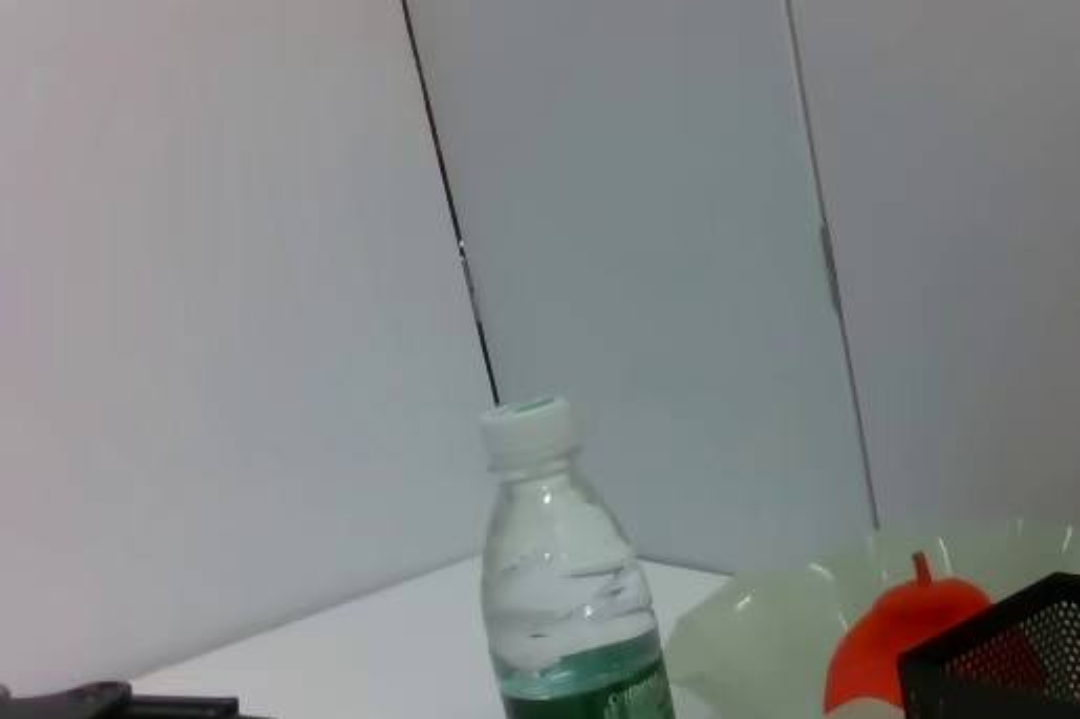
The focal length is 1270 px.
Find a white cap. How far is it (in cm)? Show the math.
Pixel: (529, 434)
Edges: (484, 443), (573, 425)
Apparent span = sqrt((573 - 484)^2 + (443 - 425)^2) = 91 px
True span ≈ 3.0 cm
Depth = focal length * true span / apparent span = 1270 * 3.0 / 91 = 41.9 cm
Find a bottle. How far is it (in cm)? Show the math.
Pixel: (567, 598)
Edges: (496, 669), (658, 636)
Apparent span = sqrt((658 - 496)^2 + (669 - 636)^2) = 165 px
True span ≈ 5.7 cm
Depth = focal length * true span / apparent span = 1270 * 5.7 / 165 = 43.9 cm
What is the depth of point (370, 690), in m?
0.730
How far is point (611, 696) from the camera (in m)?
0.432
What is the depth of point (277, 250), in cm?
88.2
